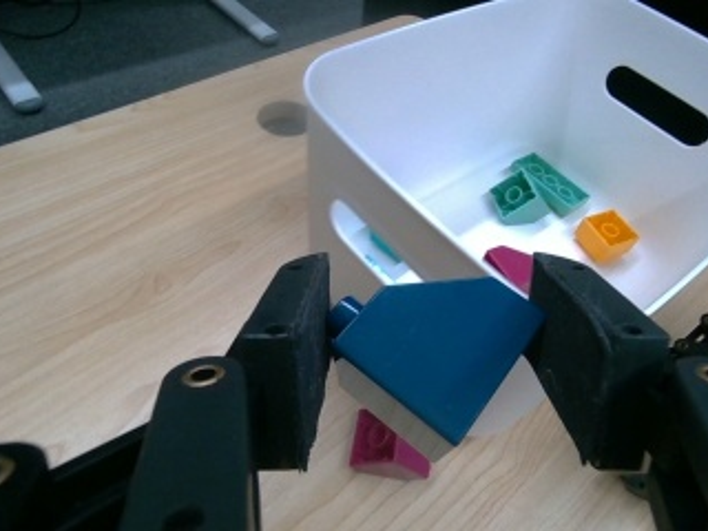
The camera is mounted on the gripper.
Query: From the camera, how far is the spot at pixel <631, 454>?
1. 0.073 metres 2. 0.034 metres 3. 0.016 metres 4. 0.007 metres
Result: 1
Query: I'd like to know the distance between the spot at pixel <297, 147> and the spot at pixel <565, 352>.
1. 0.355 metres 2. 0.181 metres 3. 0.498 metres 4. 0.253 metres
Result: 1
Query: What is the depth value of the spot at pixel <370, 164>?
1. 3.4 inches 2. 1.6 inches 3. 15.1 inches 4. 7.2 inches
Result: 4
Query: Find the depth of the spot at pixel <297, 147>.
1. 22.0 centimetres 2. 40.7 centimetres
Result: 2
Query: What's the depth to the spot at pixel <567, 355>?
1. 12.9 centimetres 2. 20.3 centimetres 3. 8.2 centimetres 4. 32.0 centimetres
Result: 3
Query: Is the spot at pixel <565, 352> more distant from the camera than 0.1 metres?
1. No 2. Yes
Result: 1
